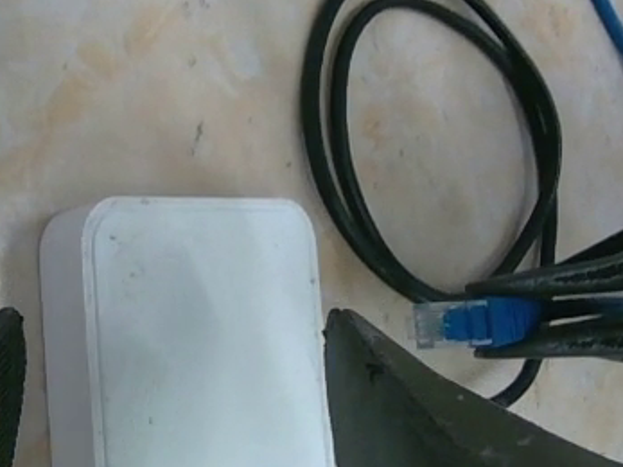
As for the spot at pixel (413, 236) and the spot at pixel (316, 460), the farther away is the spot at pixel (413, 236).
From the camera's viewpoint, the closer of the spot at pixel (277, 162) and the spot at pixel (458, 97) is the spot at pixel (277, 162).
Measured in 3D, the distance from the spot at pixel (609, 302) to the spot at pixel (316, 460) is 8.9 cm.
